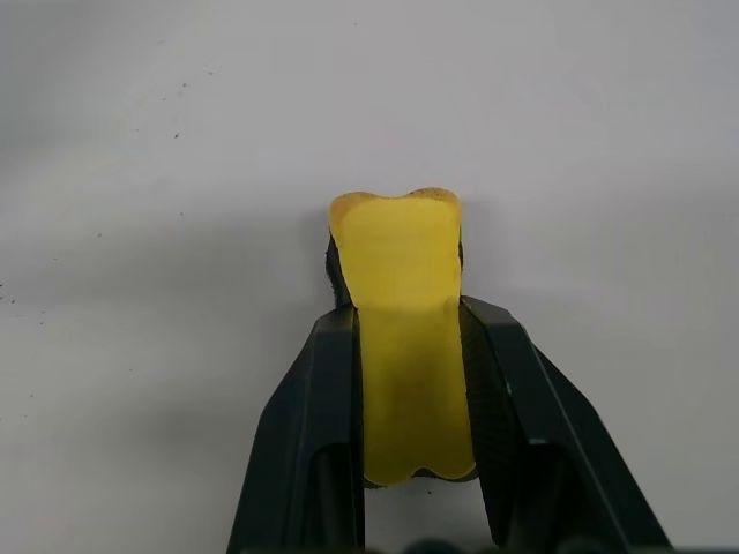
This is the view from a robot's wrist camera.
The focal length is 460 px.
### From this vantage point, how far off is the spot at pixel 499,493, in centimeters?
7.0 cm

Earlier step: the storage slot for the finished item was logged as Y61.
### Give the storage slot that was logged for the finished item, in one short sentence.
The storage slot was logged as Y61.

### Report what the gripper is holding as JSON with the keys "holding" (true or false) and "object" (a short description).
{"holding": true, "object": "yellow block with a dark underside"}

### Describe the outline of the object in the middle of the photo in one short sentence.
It is long and roughly rectangular, with rounded corners and a notch in each end.

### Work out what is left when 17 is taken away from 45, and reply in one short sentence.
Taking 17 away from 45 leaves 28.

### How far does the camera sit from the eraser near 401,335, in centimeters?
9.4 cm

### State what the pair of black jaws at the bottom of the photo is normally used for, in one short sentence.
They are normally used to grasp and hold objects.

